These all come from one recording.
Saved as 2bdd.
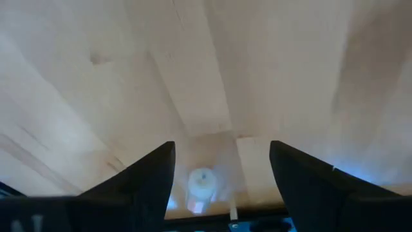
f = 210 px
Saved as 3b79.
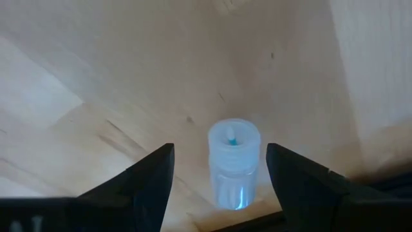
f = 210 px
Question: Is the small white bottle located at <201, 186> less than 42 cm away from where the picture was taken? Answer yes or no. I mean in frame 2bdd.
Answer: yes

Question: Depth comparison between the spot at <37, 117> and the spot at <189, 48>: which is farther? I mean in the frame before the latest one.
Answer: the spot at <37, 117>

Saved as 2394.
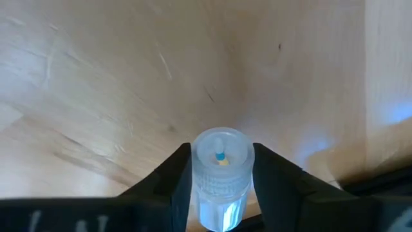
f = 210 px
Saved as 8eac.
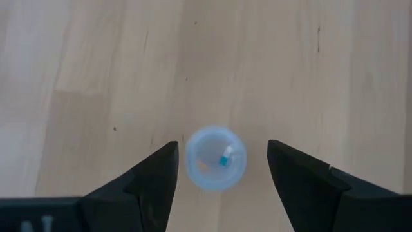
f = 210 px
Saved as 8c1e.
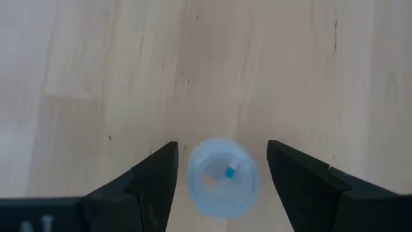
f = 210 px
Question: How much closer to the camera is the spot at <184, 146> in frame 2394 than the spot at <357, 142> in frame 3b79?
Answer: 6.2 cm

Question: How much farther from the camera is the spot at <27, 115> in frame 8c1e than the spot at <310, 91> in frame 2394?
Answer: 4.8 cm

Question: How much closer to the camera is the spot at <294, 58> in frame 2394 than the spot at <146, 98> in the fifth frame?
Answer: 6.1 cm

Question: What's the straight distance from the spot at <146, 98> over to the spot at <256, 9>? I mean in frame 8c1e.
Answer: about 10.4 cm

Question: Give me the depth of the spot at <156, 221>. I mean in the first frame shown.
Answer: about 7.5 cm

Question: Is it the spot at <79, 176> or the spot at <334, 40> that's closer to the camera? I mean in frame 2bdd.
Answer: the spot at <334, 40>

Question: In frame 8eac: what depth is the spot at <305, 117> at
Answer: about 16.3 cm

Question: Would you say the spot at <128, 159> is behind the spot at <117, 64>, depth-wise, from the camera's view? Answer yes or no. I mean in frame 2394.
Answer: yes

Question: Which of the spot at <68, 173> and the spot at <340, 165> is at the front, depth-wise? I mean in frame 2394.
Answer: the spot at <68, 173>

